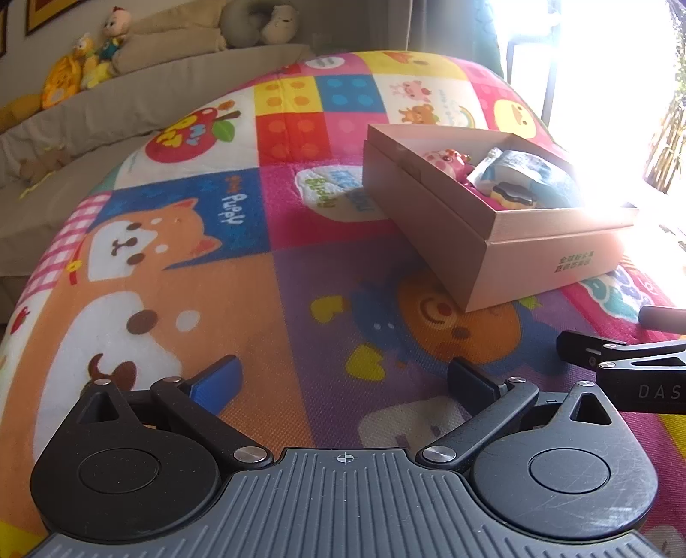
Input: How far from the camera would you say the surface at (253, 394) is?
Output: ~14.3 centimetres
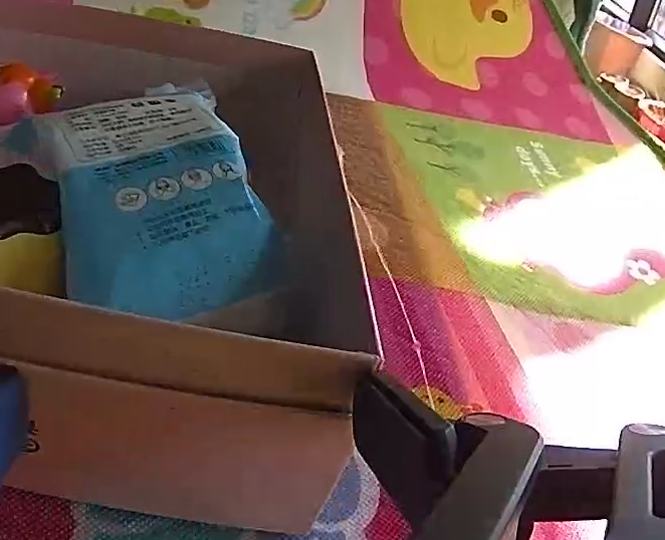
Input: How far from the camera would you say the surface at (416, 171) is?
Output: ~42.0 centimetres
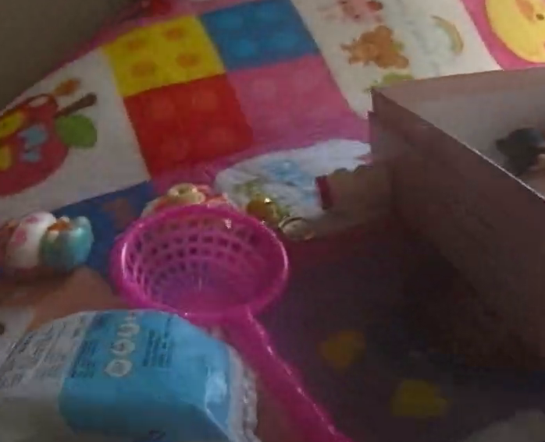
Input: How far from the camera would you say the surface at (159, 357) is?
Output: ~19.3 centimetres
